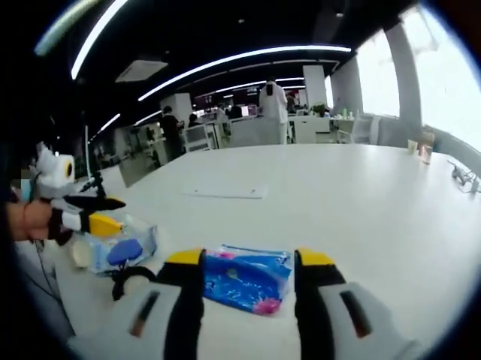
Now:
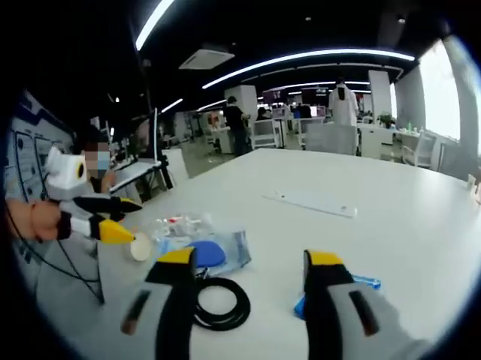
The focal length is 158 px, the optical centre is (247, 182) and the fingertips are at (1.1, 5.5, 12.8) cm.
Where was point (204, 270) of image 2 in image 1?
[124, 262]
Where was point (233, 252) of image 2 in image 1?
[147, 244]
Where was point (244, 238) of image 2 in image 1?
[156, 231]
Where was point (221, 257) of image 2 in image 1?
[137, 250]
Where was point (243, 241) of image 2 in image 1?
[154, 233]
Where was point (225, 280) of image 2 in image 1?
[141, 268]
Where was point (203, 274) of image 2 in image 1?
[123, 265]
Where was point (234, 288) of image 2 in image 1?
[153, 276]
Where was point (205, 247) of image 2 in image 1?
[127, 244]
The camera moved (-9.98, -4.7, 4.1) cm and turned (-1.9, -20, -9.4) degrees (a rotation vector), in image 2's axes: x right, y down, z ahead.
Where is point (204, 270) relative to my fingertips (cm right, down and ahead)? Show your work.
Same point in image 1: (124, 262)
Lens distortion: too large to triangulate
Depth ≈ 25.4 cm
Right of the camera ≈ -7.9 cm
Down from the camera ≈ 16.5 cm
From the fingertips = (right, down, depth) - fingertips = (-7.9, 16.5, 25.4) - (1.1, 5.5, 12.8) = (-9.0, 11.0, 12.6) cm
Would the fingertips close on that exact spot? no
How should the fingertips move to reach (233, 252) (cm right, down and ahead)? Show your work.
Same point in image 1: (147, 244)
Lens distortion: too large to triangulate
Depth ≈ 30.2 cm
Right of the camera ≈ -2.8 cm
Down from the camera ≈ 14.5 cm
From the fingertips = (right, down, depth) - fingertips = (-2.8, 14.5, 30.2) - (1.1, 5.5, 12.8) = (-3.9, 9.0, 17.4) cm
Would the fingertips close on that exact spot? no
